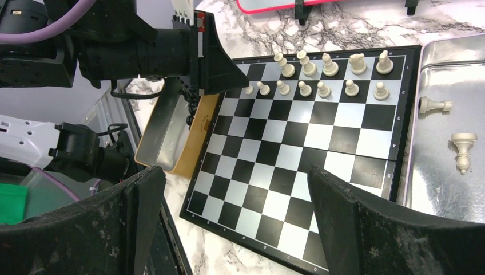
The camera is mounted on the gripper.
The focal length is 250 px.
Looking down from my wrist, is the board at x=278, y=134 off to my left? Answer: no
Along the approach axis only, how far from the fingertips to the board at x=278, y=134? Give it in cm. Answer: Roughly 14.4 cm ahead of the tips.
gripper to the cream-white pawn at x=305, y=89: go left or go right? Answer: Right for the cream-white pawn at x=305, y=89.
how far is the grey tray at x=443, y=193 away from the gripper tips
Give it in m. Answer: roughly 0.222 m
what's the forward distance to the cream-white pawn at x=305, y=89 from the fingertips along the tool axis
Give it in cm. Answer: About 18.3 cm along the axis.
